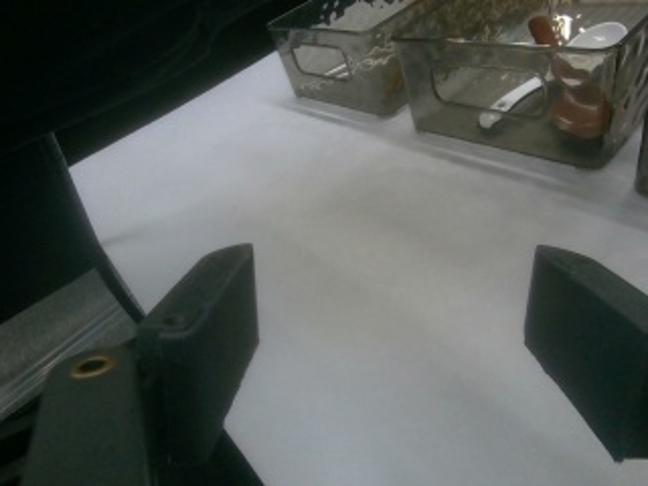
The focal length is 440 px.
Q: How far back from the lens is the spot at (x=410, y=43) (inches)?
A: roughly 11.8 in
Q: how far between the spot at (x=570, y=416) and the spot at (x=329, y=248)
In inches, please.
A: roughly 6.5 in
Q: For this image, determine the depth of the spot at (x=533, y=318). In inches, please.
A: roughly 4.0 in
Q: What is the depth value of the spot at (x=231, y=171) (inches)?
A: roughly 15.9 in
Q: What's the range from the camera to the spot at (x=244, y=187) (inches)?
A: roughly 14.9 in
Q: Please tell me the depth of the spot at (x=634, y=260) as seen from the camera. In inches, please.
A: roughly 8.1 in
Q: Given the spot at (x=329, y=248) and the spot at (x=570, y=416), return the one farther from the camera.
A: the spot at (x=329, y=248)
